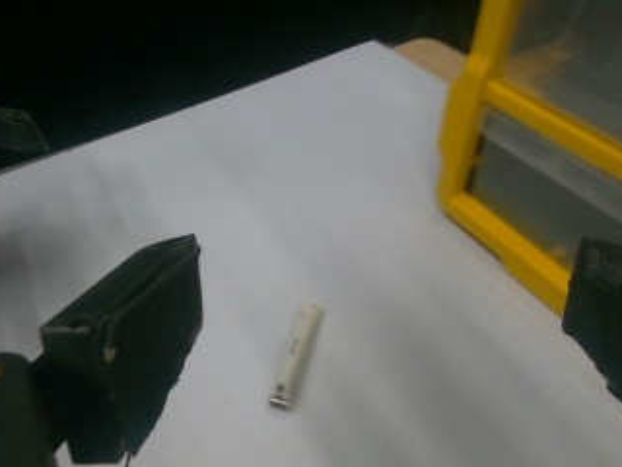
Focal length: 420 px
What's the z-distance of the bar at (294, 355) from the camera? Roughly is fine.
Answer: Approximately 259 mm
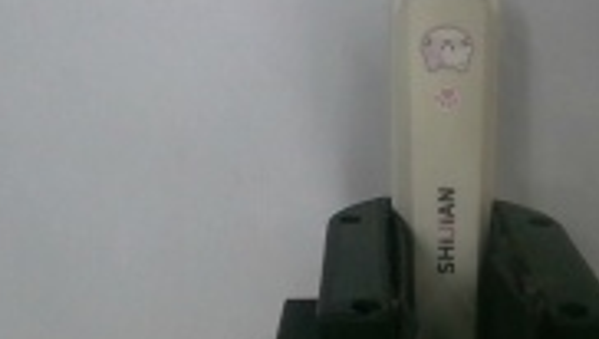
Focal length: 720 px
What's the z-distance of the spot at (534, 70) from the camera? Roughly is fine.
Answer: Approximately 118 mm
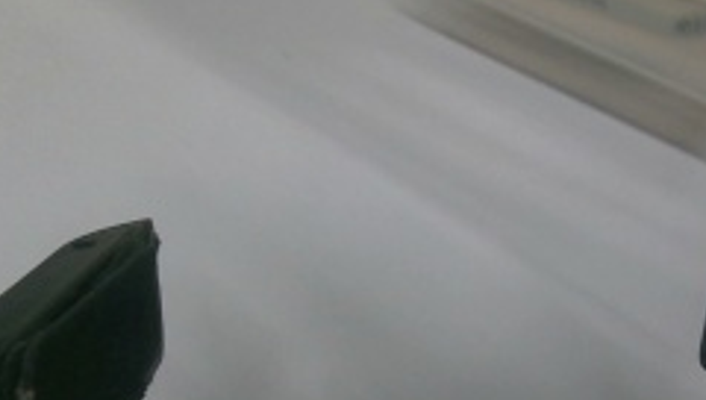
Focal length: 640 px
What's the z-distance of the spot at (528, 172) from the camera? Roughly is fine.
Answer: Approximately 181 mm
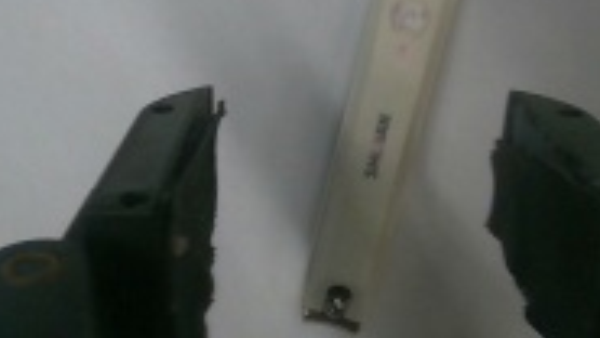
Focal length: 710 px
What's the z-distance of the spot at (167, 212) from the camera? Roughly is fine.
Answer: Approximately 72 mm
